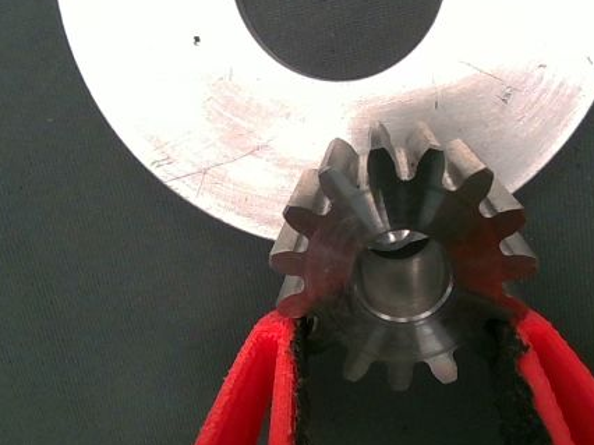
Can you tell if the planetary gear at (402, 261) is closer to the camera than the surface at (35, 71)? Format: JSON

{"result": true}

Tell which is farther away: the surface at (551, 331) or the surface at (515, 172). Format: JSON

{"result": "surface at (515, 172)"}

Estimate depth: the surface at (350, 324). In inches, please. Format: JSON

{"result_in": 3.4}

